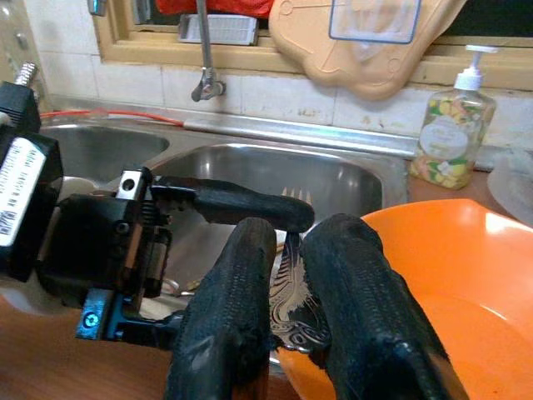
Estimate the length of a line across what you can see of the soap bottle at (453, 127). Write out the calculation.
True size ≈ 18.0 cm
Edges: (434, 182), (483, 47)
Size in pixels = √((483 - 434)² + (182 - 47)²) = 144 px
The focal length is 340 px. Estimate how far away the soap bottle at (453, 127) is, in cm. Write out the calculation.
Distance = focal length · true size / size in pixels = 340 · 18.0 / 144 = 42.5 cm
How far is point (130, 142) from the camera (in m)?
0.703
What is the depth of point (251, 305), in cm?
6.5
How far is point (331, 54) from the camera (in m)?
0.573
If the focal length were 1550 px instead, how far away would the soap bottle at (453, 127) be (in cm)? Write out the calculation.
Distance = focal length · true size / size in pixels = 1550 · 18.0 / 144 = 193.8 cm
